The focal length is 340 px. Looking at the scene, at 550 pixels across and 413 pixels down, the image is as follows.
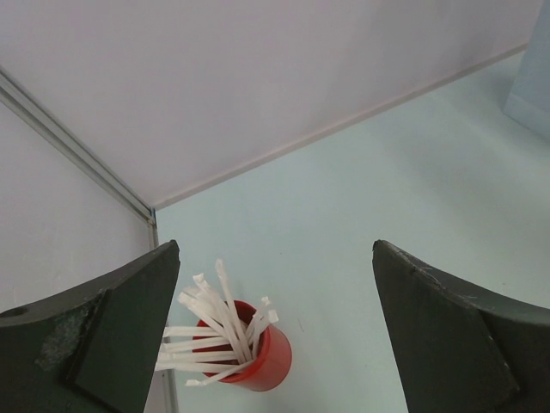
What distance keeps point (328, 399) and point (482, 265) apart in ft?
1.09

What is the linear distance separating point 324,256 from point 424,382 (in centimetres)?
54.0

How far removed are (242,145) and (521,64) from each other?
567 millimetres

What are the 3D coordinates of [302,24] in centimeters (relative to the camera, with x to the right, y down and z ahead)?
(4.4, -33.5, 60.7)

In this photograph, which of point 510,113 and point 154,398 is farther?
point 510,113

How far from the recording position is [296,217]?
0.70 meters

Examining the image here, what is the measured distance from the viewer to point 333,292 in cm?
59.5

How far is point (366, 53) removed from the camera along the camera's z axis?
693 millimetres

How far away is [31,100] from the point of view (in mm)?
555

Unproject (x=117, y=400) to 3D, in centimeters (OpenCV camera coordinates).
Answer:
(-4.5, 5.3, 9.3)

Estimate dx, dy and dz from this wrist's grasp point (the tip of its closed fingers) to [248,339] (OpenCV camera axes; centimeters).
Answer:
(-4.0, 16.8, 32.8)

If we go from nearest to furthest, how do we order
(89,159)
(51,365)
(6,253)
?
(51,365)
(6,253)
(89,159)

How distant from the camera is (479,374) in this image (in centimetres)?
7.1

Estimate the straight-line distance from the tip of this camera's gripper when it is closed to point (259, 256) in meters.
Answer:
0.53

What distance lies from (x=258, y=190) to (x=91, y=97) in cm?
36.7

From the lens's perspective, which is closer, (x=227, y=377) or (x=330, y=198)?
(x=227, y=377)

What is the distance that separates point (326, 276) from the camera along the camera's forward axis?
2.009ft

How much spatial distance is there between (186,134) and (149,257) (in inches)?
24.74

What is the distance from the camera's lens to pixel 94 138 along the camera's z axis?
2.128 ft

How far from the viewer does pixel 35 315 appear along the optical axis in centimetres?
7.2

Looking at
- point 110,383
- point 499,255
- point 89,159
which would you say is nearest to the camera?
point 110,383

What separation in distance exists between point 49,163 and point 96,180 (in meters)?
0.12

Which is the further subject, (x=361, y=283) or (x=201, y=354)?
(x=361, y=283)

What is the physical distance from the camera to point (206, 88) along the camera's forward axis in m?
0.64

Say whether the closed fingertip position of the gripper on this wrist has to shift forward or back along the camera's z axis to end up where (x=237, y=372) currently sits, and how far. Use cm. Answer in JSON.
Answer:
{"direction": "forward", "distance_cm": 29.7}

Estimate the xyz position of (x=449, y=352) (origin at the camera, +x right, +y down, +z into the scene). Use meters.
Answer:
(0.043, 0.036, 0.083)

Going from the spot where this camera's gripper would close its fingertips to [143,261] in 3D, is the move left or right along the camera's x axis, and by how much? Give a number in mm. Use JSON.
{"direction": "left", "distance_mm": 45}
